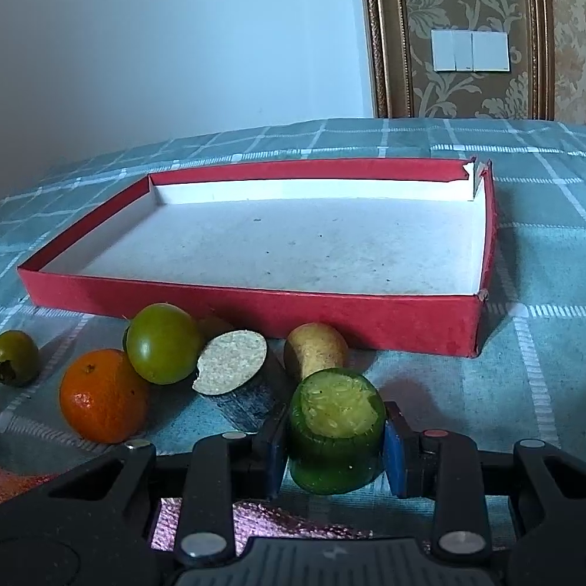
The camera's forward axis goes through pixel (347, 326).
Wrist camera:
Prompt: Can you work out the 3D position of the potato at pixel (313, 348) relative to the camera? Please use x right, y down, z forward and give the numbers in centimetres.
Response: [-0.9, 1.7, 18.7]

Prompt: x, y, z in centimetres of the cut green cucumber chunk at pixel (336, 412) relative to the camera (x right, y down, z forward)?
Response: [0.1, 3.1, 13.0]

